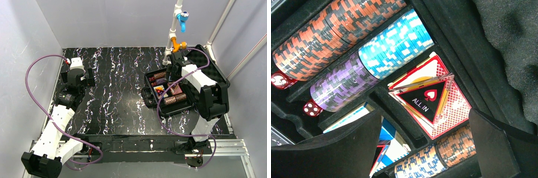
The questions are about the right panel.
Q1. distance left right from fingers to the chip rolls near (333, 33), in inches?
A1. 3.2 in to the left.

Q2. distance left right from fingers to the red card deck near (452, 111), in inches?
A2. 1.2 in to the right.

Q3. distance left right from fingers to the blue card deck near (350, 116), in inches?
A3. 3.5 in to the left.

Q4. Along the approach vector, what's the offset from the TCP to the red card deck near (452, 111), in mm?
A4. 24 mm.

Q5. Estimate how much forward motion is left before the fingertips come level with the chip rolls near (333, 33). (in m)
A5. 0.050 m.

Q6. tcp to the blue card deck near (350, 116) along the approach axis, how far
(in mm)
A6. 17 mm.

